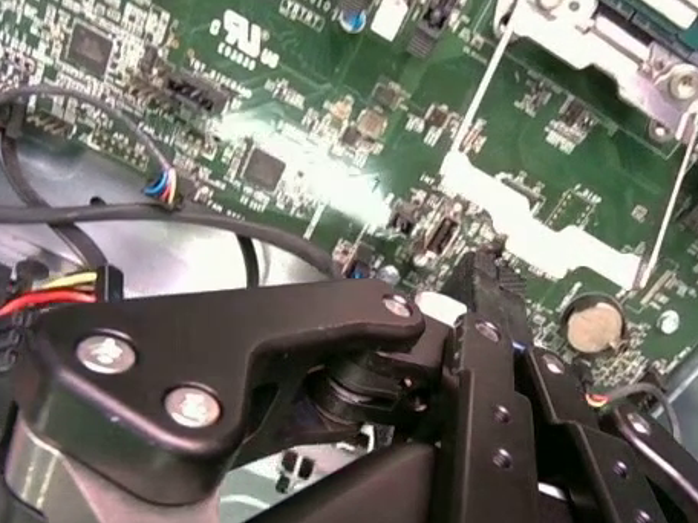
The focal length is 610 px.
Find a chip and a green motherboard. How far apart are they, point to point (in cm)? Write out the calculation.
Chip: at (89, 51), depth ≈ 17.5 cm
Green motherboard: at (320, 132), depth ≈ 18.6 cm
Gap in the image plane ≈ 6.9 cm
Depth gap = 18.6 - 17.5 = 1.1 cm
Total distance = sqrt(gap in the image plane^2 + depth gap^2) = sqrt(6.9^2 + 1.1^2) = 7.0 cm
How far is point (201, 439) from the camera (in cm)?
6.8
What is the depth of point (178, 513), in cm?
7.0
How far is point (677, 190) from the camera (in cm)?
18.9
